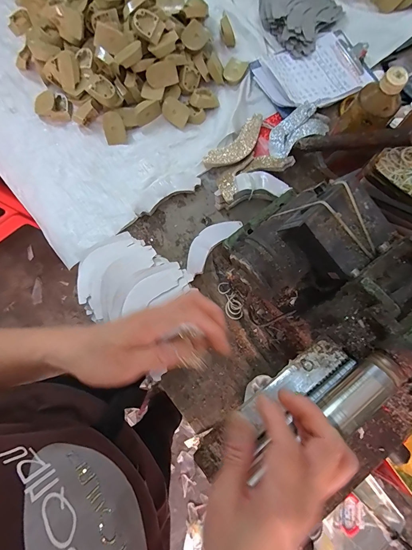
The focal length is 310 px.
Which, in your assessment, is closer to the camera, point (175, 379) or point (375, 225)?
point (375, 225)

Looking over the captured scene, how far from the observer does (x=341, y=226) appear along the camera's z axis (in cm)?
34.2

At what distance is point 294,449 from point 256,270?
22.8cm

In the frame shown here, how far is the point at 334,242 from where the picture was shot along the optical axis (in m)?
0.342

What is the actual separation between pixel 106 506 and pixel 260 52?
2.539ft

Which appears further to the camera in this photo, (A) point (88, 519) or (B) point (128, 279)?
(B) point (128, 279)

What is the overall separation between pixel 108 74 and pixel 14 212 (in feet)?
2.492

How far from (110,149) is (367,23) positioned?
60.2 cm

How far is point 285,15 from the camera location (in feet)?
2.035

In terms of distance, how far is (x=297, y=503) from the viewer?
0.595 feet

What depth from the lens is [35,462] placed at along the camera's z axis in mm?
212

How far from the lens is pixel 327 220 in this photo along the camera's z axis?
33.9cm

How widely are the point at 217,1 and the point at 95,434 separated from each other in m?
0.842

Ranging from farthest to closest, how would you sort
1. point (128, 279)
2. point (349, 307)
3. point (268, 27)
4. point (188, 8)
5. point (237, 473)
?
point (268, 27) > point (188, 8) > point (128, 279) > point (349, 307) > point (237, 473)

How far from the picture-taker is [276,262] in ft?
1.275

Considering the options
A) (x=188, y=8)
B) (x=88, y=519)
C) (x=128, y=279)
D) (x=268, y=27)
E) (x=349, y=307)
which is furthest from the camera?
(x=268, y=27)

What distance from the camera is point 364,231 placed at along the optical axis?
0.347 meters

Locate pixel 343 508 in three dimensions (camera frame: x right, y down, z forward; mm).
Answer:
(352, 596, 786)

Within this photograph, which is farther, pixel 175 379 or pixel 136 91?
pixel 136 91

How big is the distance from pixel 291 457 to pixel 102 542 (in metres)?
0.157

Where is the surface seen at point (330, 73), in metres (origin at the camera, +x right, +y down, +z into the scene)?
(0.249, -0.403, 0.617)

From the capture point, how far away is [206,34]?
578mm

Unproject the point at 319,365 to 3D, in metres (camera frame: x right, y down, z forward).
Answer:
(0.116, 0.092, 0.314)
